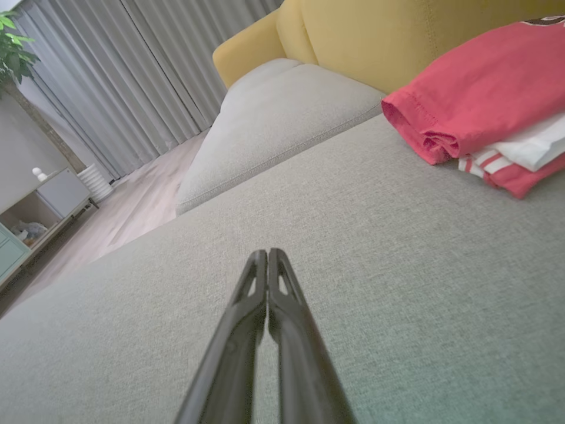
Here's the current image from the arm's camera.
### Does the garment at pixel <511, 93> fall at a range of less than 0.3 m from the camera? Answer in JSON.
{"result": true}

### Please verify whether the lens is less than 1.5 m from pixel <152, 210>. Answer in JSON.
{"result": false}

### does the camera sit more than 8 m from pixel <185, 30>
Answer in JSON.
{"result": false}

### how far away is pixel <538, 245> from the garment at pixel <511, 93>
Give it in m. Answer in JSON.
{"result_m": 0.122}

### Need the camera-distance difference: pixel <198, 221> minus pixel <71, 347>. Give it in m. Answer in JSON.
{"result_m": 0.115}

### How much is the distance from pixel <185, 30> to pixel <71, 347> (m)? Answer in JSON.
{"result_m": 3.625}

